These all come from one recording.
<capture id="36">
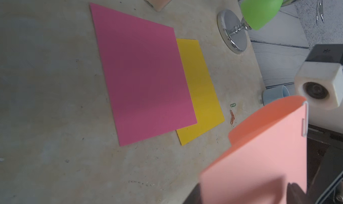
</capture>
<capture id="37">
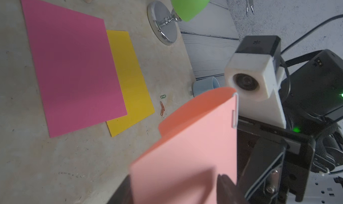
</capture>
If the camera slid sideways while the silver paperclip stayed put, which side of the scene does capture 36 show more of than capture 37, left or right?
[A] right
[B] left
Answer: B
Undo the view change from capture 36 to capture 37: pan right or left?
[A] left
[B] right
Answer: A
